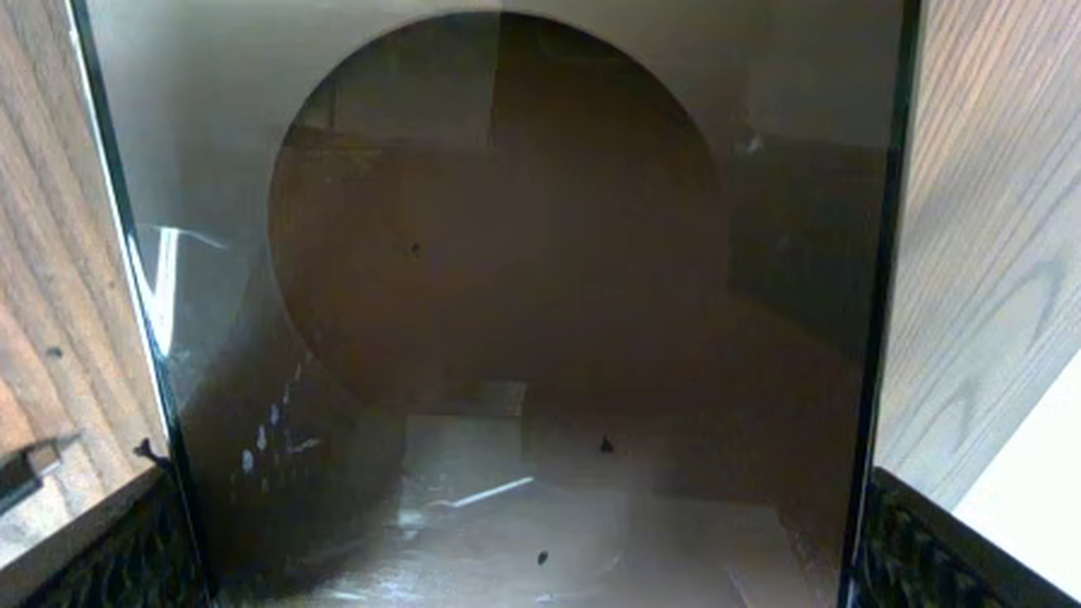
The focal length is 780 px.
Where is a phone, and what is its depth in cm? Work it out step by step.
Pixel: (496, 37)
Opposite edges: (123, 231), (894, 231)
Span in the image = 894 − 123 = 771 px
True span ≈ 7.8 cm
Depth = focal length × true span / span in the image = 780 × 7.8 / 771 = 7.9 cm
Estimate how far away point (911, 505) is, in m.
0.079
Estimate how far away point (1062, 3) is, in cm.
25.1
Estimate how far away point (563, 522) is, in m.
0.087
